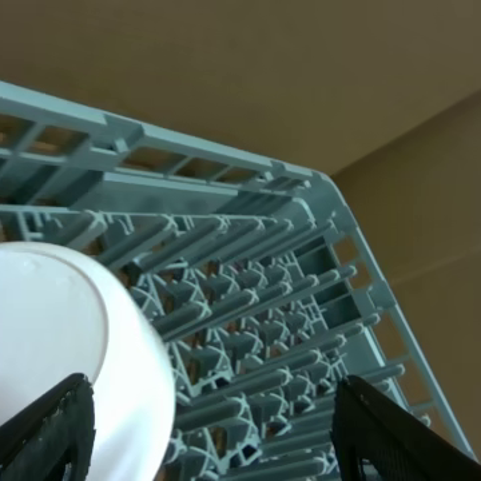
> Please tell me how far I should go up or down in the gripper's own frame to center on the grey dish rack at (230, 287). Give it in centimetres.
Move 12.6cm down.
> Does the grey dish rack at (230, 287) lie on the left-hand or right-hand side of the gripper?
Confirmed: right.
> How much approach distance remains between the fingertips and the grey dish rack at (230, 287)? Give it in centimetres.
The grey dish rack at (230, 287): 25.6cm.
